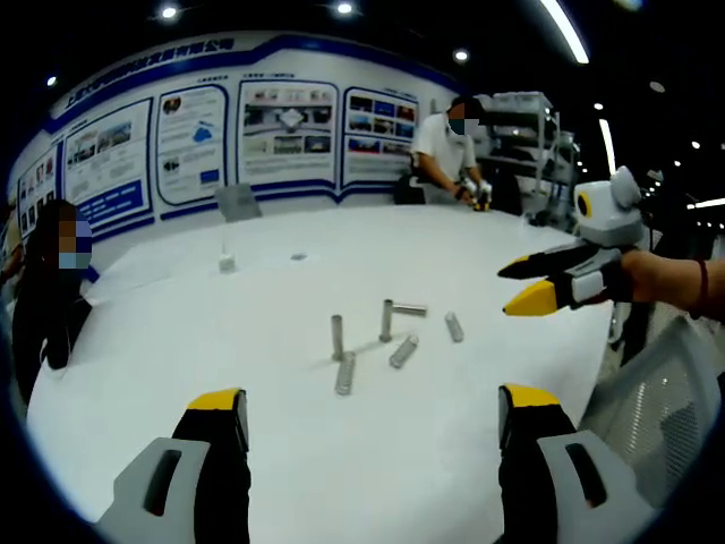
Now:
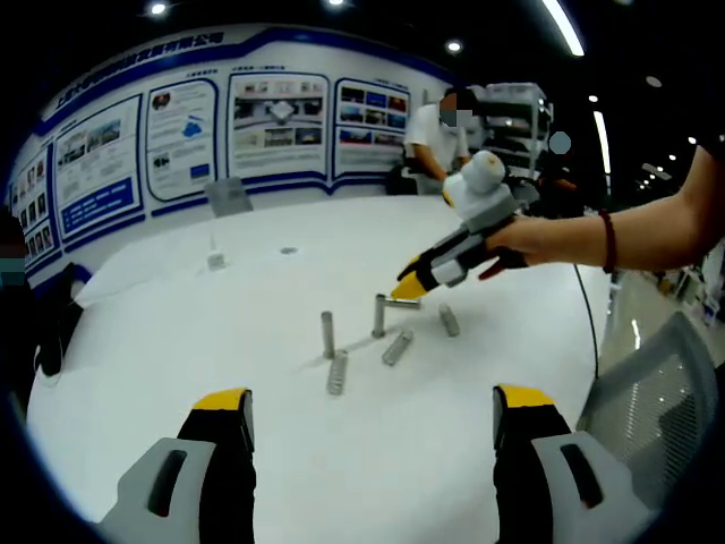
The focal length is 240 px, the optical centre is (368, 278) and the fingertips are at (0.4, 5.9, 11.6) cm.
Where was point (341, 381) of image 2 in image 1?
[349, 382]
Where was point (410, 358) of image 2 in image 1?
[416, 361]
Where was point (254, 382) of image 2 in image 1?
[257, 383]
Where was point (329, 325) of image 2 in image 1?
[338, 328]
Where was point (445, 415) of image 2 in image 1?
[450, 416]
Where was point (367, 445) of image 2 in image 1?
[373, 444]
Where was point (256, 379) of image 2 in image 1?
[261, 379]
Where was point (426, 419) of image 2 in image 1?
[431, 420]
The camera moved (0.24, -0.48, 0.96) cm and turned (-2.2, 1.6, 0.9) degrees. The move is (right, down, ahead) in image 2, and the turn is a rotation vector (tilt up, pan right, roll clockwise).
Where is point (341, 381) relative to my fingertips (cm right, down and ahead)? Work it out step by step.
Match in image 1: (349, 382)
Lens distortion: small
Without the rotation = (349, 382) rotated by (2.2, -1.6, -0.9) degrees = (344, 372)
Shift in y = 372 - 381 = -9 px, too small to triangulate
Depth by eye ≈ 22.7 cm
Right of the camera ≈ -2.8 cm
Down from the camera ≈ 10.5 cm
From the fingertips = (right, down, depth) - fingertips = (-2.8, 10.5, 22.7) - (0.4, 5.9, 11.6) = (-3.2, 4.6, 11.1) cm
Between the fingers? no
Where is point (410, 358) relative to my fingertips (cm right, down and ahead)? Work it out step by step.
Match in image 1: (416, 361)
Lens distortion: small
Without the rotation = (416, 361) rotated by (2.2, -1.6, -0.9) degrees = (410, 350)
Shift in y = 350 - 358 = -8 px, too small to triangulate
Depth by eye ≈ 26.3 cm
Right of the camera ≈ 4.8 cm
Down from the camera ≈ 9.3 cm
From the fingertips = (right, down, depth) - fingertips = (4.8, 9.3, 26.3) - (0.4, 5.9, 11.6) = (4.4, 3.4, 14.7) cm
Between the fingers? no
